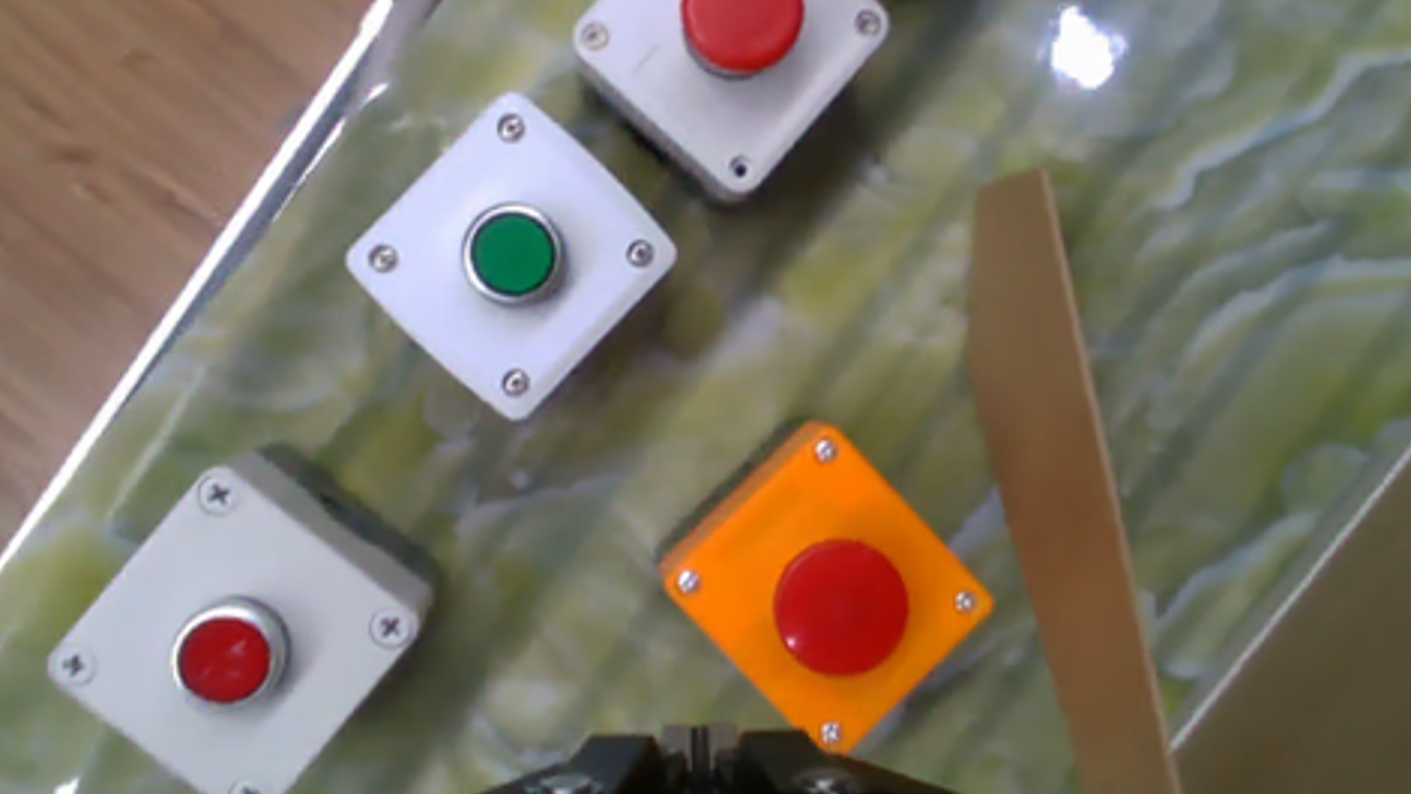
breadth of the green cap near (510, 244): 2.7 cm.
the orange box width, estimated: 8.3 cm.
